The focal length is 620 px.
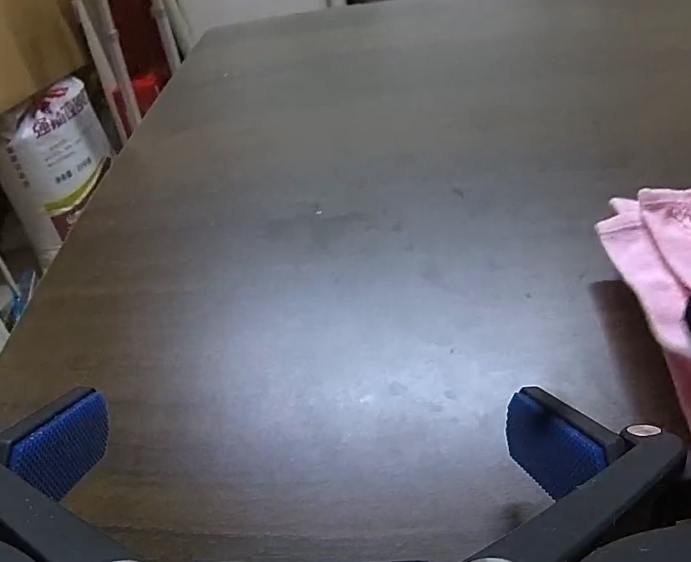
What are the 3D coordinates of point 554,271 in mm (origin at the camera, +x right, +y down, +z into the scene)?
(80, -3, 229)

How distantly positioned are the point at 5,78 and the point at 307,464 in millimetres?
1445

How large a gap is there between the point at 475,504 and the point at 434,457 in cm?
2.0

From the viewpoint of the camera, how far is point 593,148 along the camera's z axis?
0.293 meters

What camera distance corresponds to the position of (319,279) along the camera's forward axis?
24.5cm

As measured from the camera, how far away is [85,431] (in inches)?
4.97

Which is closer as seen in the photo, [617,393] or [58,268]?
[617,393]

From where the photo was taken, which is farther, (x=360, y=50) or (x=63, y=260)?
(x=360, y=50)

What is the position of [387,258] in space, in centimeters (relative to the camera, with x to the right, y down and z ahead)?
(1.7, -0.9, 24.9)

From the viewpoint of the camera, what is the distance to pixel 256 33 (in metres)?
0.531

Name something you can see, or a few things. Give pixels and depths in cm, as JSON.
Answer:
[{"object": "sack", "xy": [53, 164], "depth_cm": 142.5}]

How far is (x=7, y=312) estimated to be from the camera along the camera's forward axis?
134.9 cm

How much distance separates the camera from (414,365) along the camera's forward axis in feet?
0.670

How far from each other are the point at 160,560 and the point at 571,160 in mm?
247

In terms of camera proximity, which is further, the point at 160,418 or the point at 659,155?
the point at 659,155

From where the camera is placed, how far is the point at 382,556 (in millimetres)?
153

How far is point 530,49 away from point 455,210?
21.2 centimetres

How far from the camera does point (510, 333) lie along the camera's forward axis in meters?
0.208
